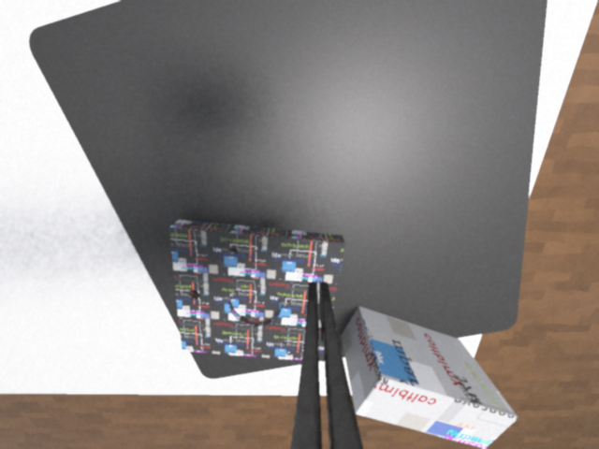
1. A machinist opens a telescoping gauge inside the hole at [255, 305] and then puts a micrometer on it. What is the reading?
About 5.1 centimetres
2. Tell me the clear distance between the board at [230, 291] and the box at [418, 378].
About 1.8 centimetres
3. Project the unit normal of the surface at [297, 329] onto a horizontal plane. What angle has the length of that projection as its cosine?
About 90 deg
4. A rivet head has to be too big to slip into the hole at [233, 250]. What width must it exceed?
About 0.8 centimetres
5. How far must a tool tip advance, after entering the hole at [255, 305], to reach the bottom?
About 0.8 centimetres
